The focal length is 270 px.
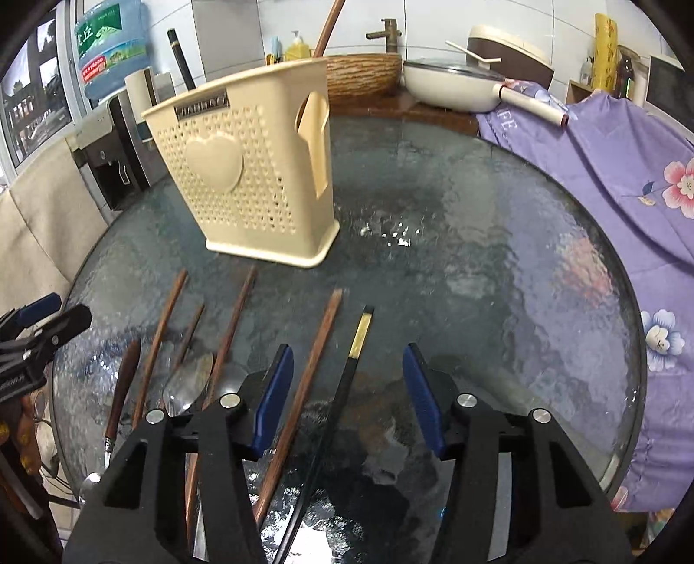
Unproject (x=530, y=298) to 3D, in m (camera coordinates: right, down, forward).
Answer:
(0.154, 0.015, 0.185)

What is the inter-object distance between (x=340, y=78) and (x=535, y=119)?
1.633 ft

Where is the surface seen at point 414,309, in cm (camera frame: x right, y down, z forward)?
(4.9, 2.1, 18.9)

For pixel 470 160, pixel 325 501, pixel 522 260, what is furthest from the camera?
pixel 470 160

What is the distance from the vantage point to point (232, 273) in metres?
0.227

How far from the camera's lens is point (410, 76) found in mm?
527

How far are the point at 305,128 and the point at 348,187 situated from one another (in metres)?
0.163

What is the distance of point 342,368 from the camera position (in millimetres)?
164

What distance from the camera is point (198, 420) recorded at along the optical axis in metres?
0.069

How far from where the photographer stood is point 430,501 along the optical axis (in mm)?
104

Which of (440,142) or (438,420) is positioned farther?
(440,142)

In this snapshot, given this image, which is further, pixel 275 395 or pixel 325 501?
pixel 325 501

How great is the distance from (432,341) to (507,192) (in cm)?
24.7

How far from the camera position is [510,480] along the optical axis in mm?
102

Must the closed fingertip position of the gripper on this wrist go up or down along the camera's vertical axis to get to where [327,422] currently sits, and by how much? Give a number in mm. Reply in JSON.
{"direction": "down", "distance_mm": 48}

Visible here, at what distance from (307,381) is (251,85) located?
0.177 metres

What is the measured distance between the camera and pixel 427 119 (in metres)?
0.538

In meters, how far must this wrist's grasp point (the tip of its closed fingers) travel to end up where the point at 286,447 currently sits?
0.070

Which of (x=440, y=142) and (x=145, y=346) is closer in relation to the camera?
(x=145, y=346)

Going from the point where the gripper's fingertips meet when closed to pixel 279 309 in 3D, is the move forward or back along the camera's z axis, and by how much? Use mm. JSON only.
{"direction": "forward", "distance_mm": 69}

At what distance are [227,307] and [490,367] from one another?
0.667 feet

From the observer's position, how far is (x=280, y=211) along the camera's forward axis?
0.611ft

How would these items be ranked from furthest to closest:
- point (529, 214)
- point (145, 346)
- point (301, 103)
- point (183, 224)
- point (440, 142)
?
point (440, 142)
point (183, 224)
point (529, 214)
point (145, 346)
point (301, 103)

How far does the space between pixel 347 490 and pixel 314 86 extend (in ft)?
0.788

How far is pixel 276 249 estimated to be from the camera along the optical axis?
222mm

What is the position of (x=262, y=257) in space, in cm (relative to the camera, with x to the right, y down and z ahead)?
(-7.6, -2.1, 23.1)

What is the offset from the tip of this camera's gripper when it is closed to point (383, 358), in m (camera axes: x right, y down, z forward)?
(0.023, 0.014, 0.037)
